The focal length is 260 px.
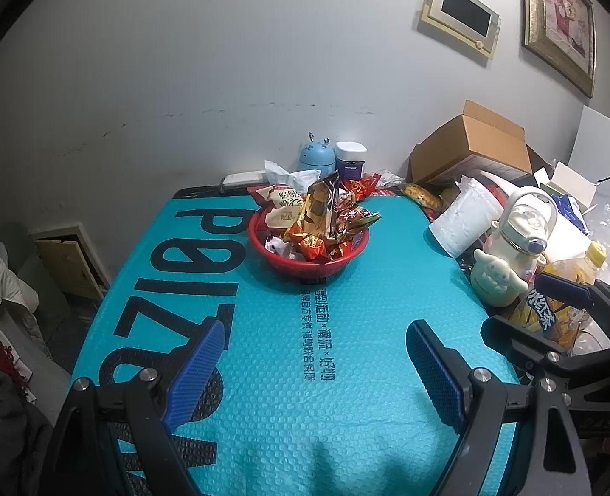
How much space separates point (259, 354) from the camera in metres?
0.283

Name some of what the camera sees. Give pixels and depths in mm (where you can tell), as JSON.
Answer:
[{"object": "teal bubble mat", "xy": [314, 387], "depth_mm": 253}, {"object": "light-blue round gadget", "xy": [316, 158], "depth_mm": 550}, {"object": "red basket", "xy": [310, 260], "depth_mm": 333}, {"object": "white lid", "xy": [350, 149], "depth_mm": 555}, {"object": "handle", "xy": [553, 210]}, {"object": "open cardboard box", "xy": [480, 141], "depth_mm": 403}]

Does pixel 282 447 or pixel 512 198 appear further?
pixel 512 198

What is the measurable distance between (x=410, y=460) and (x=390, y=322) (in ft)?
0.594

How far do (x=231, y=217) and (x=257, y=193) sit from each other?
13.5 cm

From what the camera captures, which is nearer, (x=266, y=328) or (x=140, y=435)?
(x=140, y=435)

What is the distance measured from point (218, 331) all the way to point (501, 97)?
0.873 meters

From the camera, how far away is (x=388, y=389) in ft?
0.816

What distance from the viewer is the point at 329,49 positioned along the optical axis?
0.452 meters

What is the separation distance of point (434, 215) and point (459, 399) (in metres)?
0.517

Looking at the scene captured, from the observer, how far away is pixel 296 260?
0.322 metres

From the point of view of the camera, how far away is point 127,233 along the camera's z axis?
0.706 meters

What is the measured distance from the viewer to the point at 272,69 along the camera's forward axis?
18.77 inches

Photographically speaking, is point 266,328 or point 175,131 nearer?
point 266,328

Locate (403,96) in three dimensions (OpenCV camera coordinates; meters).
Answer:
(0.239, -0.372, 0.527)

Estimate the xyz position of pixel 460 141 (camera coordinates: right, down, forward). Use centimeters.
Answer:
(30.6, -21.2, 41.9)

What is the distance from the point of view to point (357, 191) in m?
0.537

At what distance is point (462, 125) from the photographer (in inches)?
15.98
